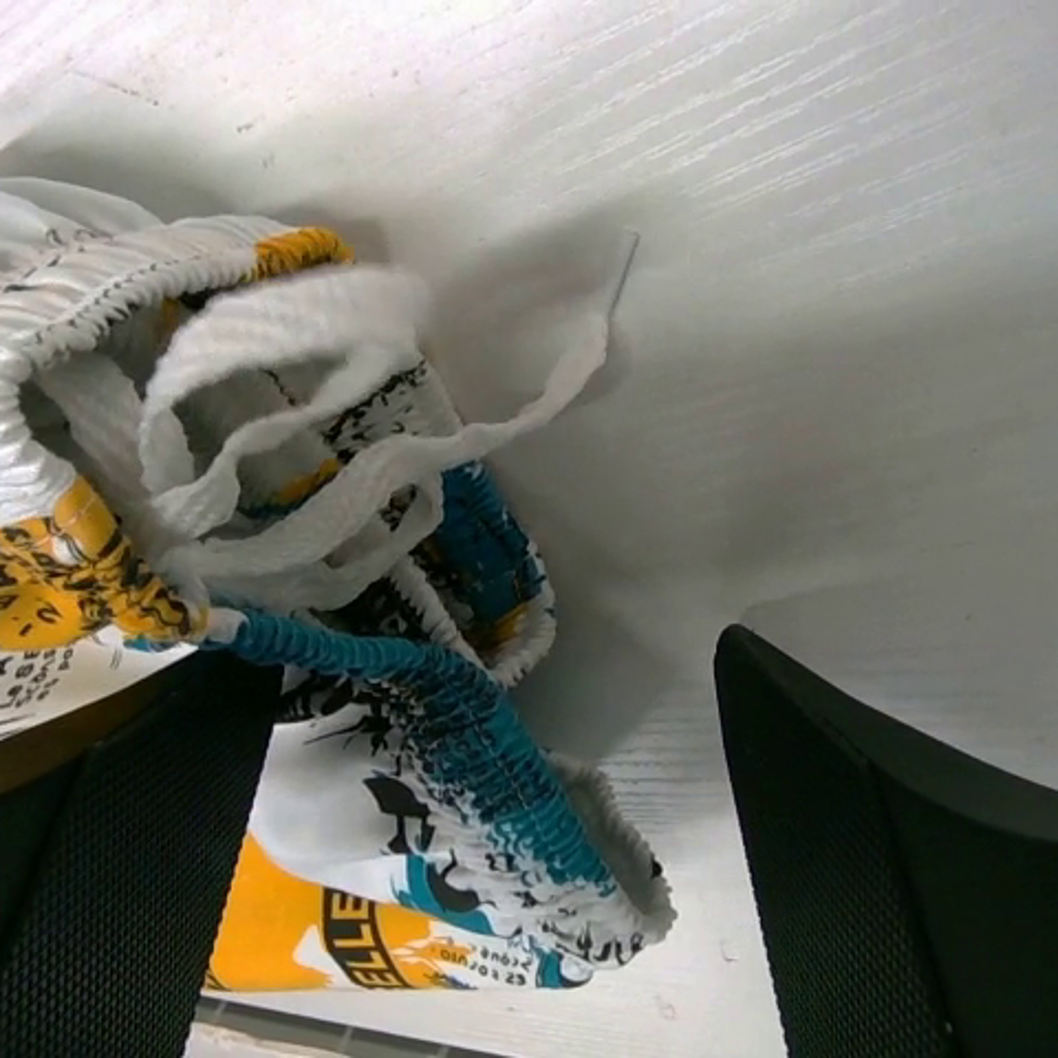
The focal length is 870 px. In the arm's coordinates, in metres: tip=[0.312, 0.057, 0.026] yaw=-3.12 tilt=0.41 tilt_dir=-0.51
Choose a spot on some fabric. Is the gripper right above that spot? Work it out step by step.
Fabric: at (117, 424)
Going straight down, the gripper lands at: (495, 641)
Offset right in the picture ≈ -0.031 m
Offset up in the picture ≈ 0.056 m
Picture right, in the arm's axes = (cos(yaw), sin(yaw)) = (cos(-3.12), sin(-3.12)) = (-1.000, -0.022)
Picture up, in the arm's axes = (-sin(yaw), cos(yaw)) = (0.022, -1.000)
Move = offset right × picture right + offset up × picture up = -0.031 × (-1.000, -0.022) + 0.056 × (0.022, -1.000) = (0.032, -0.055) m
New position = tip + move = (0.312, 0.057) + (0.032, -0.055) = (0.344, 0.002) m
Length of the move = √(0.032² + (-0.055)²) = 0.064 m
Lined up (within 0.02 m)? 0.064 ≥ 0.02, so no
